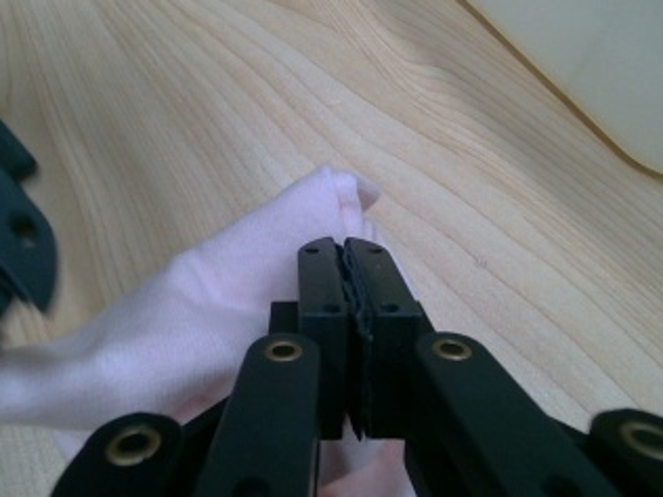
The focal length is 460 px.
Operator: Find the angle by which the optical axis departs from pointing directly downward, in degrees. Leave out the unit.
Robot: 32
